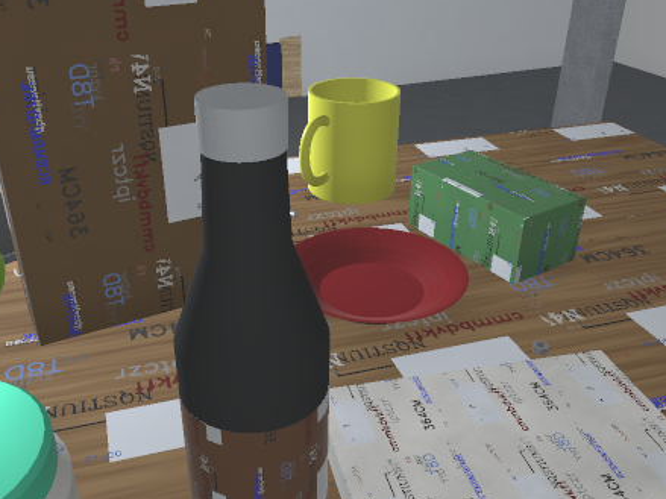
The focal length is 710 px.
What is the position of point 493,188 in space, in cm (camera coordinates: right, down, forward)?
(13.3, -5.0, 59.5)

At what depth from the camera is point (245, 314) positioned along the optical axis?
24.2cm

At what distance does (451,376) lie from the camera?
1.434ft

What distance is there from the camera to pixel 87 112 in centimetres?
43.8

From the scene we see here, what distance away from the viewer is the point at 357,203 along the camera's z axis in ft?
2.316

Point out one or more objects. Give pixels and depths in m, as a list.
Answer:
- mug (351,140): 0.674 m
- bottle (254,372): 0.245 m
- box (496,214): 0.569 m
- book (515,475): 0.367 m

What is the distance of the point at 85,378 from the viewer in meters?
0.460

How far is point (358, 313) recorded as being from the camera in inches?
20.76

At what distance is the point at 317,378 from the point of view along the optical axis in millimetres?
263

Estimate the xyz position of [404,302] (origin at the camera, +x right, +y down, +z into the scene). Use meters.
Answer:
(0.054, 0.041, 0.541)

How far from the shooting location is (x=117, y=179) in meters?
0.466

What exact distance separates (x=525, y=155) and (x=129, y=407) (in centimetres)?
56.5
